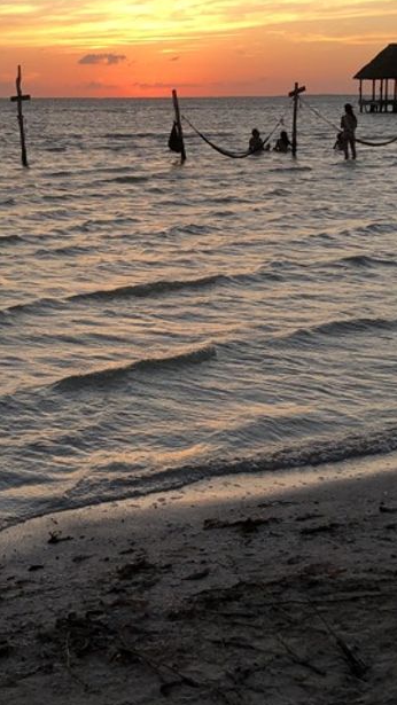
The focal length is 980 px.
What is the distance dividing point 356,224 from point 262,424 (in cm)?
1279

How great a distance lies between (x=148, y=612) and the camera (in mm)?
4053

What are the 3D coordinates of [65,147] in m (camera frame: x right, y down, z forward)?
(-7.22, -11.21, 52.60)

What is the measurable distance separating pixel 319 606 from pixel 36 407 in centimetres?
411

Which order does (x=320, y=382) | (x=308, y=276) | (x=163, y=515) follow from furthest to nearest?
(x=308, y=276), (x=320, y=382), (x=163, y=515)

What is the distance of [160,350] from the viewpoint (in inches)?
366

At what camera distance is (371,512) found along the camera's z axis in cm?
525

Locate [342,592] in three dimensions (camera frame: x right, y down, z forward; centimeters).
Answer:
(58, 97, 410)

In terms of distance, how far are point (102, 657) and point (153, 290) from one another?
9.02 meters

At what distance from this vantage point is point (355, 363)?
28.7ft

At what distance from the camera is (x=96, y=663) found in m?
3.62

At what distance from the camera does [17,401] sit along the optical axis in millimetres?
7758

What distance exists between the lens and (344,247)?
638 inches

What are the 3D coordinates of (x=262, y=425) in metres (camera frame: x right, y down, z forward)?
(0.45, 0.52, 7.14)

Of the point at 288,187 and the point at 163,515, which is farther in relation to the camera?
the point at 288,187

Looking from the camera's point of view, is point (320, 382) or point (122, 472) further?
point (320, 382)

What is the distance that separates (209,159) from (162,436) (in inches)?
1394

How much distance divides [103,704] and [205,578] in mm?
1184

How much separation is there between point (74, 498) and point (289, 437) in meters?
1.75

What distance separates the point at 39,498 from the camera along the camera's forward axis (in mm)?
5874

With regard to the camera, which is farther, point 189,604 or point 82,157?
point 82,157

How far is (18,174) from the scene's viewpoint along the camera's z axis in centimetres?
3397

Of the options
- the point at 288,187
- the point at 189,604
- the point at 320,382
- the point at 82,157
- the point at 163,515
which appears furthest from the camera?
the point at 82,157
